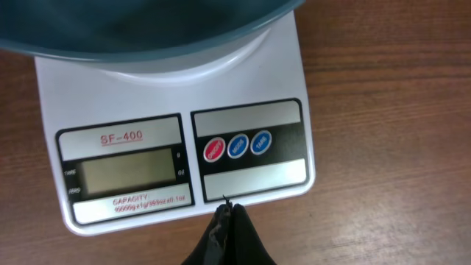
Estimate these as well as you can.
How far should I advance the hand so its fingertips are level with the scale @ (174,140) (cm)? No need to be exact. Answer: 5 cm more.
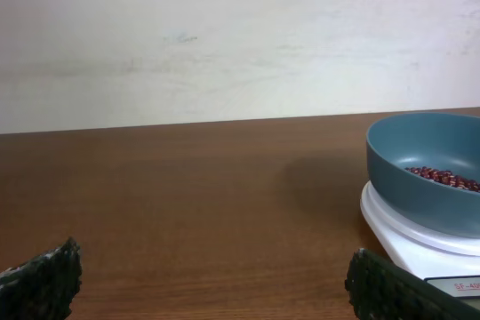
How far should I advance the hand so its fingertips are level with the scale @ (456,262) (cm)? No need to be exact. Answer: 12 cm more.
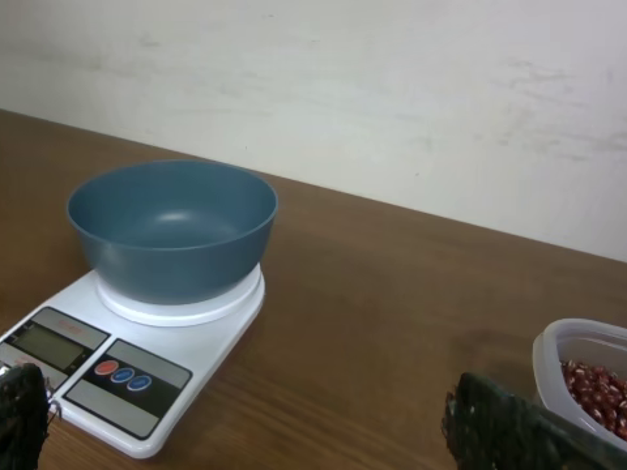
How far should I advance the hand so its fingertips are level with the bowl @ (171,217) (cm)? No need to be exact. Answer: 32 cm more.
